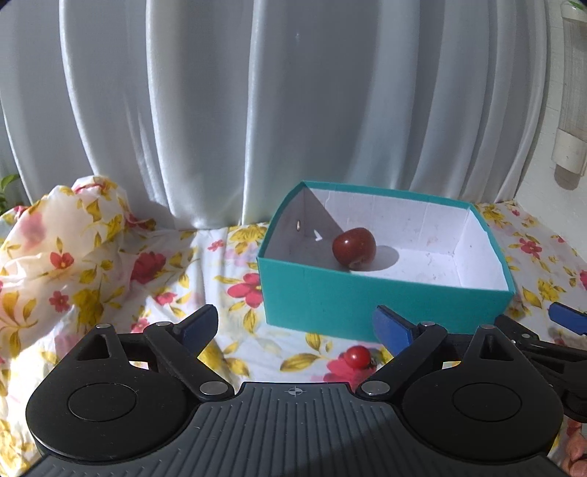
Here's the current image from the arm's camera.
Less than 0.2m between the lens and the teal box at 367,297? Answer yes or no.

no

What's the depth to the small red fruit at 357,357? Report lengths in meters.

about 0.274m

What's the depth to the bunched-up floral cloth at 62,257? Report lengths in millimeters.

about 279mm

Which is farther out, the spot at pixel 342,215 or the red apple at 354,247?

the spot at pixel 342,215

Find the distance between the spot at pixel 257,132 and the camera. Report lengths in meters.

about 0.410m

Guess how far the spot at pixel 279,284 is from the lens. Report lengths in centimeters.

about 28.8cm

